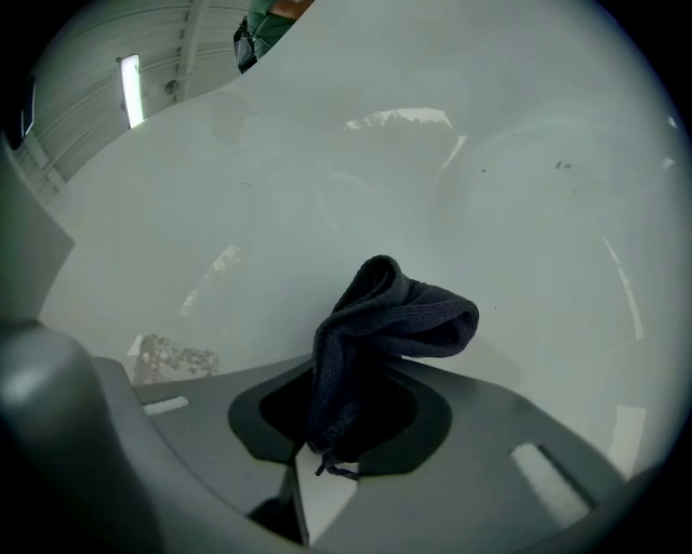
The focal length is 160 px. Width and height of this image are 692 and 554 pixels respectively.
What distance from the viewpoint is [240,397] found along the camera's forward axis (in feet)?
0.163

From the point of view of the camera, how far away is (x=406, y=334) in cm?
8.8

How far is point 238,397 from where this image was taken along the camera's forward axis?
1.94 inches

